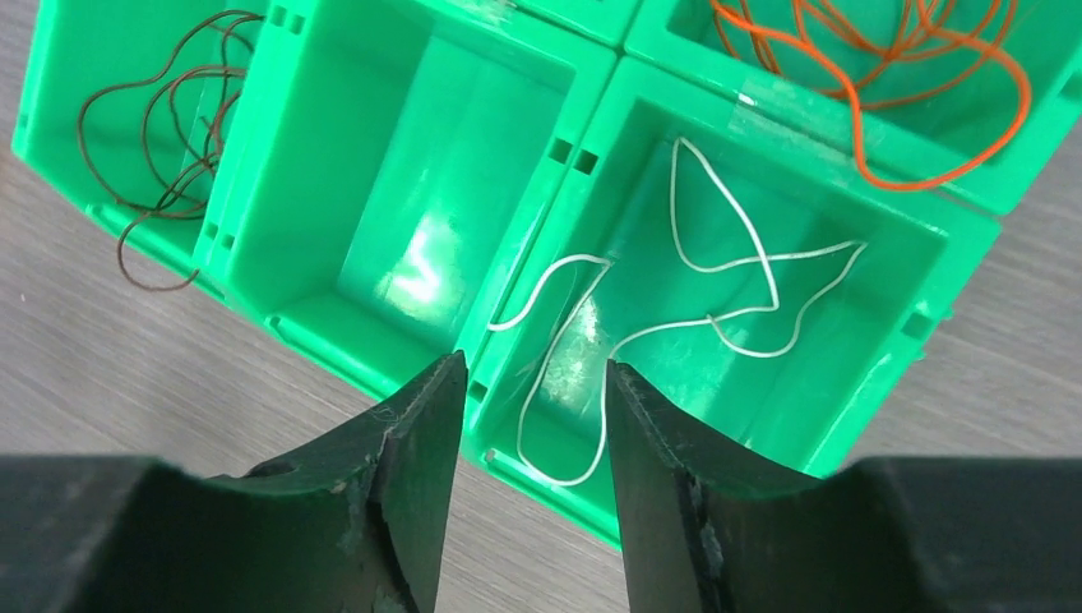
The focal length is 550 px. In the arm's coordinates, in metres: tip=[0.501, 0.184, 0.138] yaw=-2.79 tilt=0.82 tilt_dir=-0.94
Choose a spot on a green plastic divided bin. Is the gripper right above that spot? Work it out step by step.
Green plastic divided bin: pixel (794, 402)
Going straight down, the gripper lands at: (607, 320)
Gap right in the picture ≈ 0.079 m
Gap up in the picture ≈ -0.025 m
Picture right, in the arm's axes = (cos(yaw), sin(yaw)) = (cos(-2.79), sin(-2.79)) = (-0.939, -0.344)
Picture up, in the arm's axes = (-sin(yaw), cos(yaw)) = (0.344, -0.939)
Move = gap right · picture right + gap up · picture up = 0.079 · (-0.939, -0.344) + (-0.025) · (0.344, -0.939) = (-0.083, -0.004) m
Target = tip + move = (0.501, 0.184) + (-0.083, -0.004) = (0.418, 0.180) m
Length of the move = √((-0.083)² + (-0.004)²) = 0.083 m
Lined up (within 0.02 m)? 0.083 ≥ 0.02, so no
